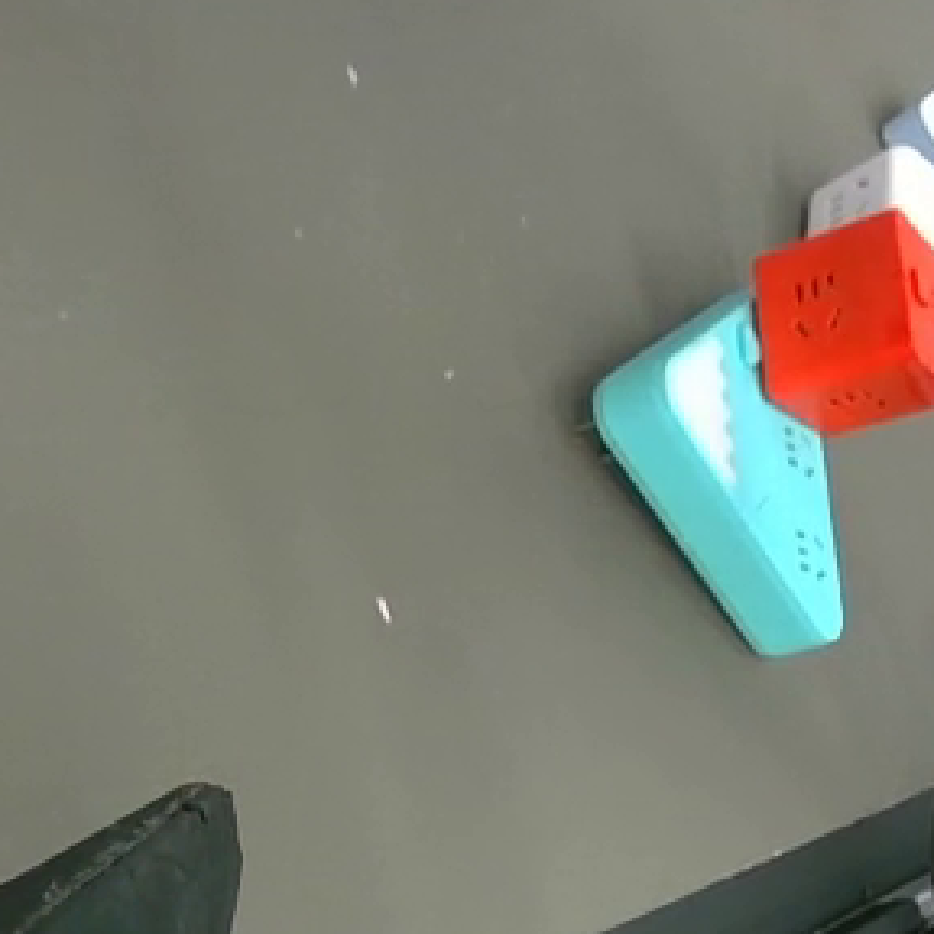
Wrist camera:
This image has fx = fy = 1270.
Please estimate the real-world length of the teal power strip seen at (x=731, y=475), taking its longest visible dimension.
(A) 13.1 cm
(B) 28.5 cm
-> A
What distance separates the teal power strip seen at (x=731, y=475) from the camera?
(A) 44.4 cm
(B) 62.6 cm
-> A
